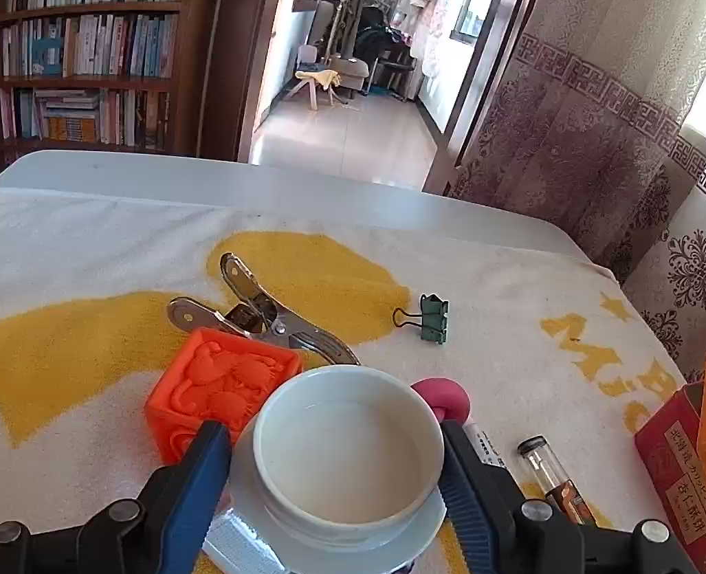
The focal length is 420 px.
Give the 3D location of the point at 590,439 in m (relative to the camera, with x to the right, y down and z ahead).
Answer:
(0.174, 0.107, 0.258)

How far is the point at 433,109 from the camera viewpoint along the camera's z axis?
3.701 m

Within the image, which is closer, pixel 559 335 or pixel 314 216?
pixel 559 335

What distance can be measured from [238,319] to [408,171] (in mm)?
2569

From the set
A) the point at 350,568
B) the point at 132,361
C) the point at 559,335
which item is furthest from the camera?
the point at 559,335

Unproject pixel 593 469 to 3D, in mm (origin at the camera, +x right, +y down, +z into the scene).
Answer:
(167, 121, 236)

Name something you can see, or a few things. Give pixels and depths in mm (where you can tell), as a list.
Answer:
- lighter (551, 465): 224 mm
- red box (696, 521)
- metal clamp (255, 315): 248 mm
- green binder clip (430, 315): 296 mm
- yellow-and-white towel (15, 350): 193 mm

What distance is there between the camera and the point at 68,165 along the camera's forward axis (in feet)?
1.314

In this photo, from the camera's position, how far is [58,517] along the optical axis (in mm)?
134

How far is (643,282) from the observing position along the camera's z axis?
54.9cm

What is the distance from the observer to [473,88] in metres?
1.263

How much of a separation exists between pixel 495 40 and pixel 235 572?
4.662ft

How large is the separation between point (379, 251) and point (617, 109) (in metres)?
0.423

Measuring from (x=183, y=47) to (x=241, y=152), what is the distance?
1.762 feet

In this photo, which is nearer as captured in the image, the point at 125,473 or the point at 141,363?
the point at 125,473

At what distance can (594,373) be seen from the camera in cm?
32.1

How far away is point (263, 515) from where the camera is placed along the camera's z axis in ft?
0.319

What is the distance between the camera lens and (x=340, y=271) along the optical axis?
34.5 centimetres
